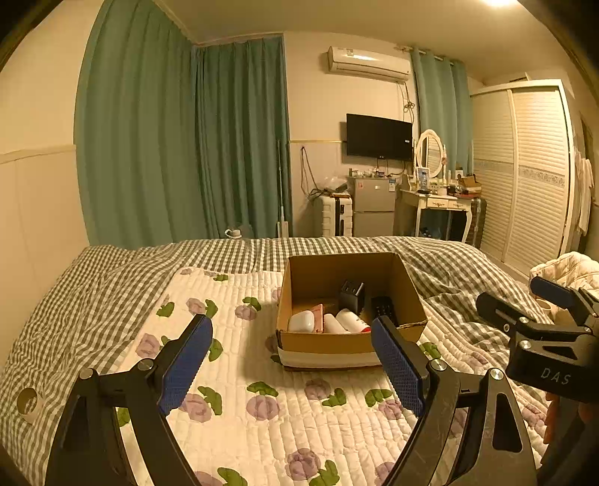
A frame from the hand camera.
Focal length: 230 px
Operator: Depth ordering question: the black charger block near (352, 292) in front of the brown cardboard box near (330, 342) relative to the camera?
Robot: No
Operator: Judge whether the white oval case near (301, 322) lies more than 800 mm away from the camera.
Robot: No
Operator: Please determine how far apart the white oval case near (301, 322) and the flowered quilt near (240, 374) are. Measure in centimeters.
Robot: 13.7 cm
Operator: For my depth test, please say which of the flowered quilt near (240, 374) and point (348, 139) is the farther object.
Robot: Point (348, 139)
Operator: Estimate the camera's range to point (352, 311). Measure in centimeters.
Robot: 42.2 cm
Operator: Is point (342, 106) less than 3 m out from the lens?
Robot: Yes
